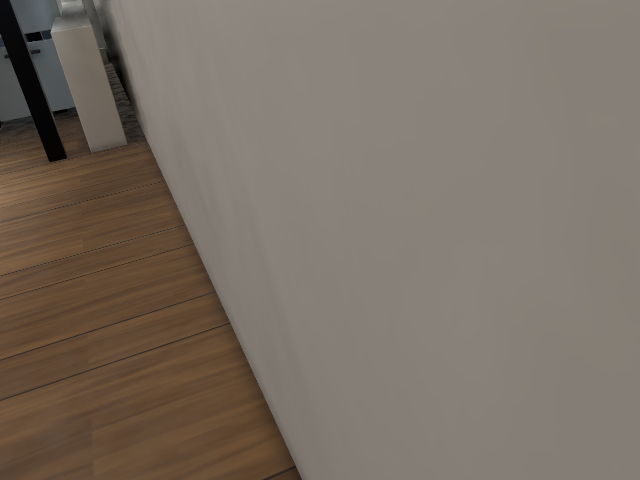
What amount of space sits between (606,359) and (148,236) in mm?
1469

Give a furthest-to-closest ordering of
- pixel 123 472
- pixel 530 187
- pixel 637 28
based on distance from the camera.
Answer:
pixel 123 472, pixel 530 187, pixel 637 28

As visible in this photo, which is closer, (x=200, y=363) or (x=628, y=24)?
(x=628, y=24)

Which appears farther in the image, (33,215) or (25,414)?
(33,215)

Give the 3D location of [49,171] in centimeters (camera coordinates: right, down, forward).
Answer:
(-105.3, -26.7, 209.5)

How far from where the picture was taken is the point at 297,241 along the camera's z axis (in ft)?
1.328

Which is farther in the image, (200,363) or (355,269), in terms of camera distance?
(200,363)

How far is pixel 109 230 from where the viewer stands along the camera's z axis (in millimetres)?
1564

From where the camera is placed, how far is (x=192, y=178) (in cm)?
99.1

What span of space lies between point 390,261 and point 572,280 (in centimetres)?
11.4

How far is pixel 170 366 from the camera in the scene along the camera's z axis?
3.321 feet

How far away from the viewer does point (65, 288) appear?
4.285ft

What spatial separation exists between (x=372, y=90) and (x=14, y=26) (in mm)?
2192

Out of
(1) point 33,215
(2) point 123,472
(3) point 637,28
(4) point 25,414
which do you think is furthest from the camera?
(1) point 33,215

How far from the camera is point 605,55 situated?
115mm

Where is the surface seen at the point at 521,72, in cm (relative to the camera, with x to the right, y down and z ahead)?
(5.2, -4.3, 13.9)

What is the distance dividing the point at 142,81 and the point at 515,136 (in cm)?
152.4

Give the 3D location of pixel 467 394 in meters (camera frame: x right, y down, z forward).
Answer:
(0.060, 0.063, 0.219)

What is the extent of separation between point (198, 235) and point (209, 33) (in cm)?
78.6

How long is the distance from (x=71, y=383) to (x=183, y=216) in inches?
24.57

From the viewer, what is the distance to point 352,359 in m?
0.358

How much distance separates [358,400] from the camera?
0.373 m

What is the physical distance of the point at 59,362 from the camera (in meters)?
1.061
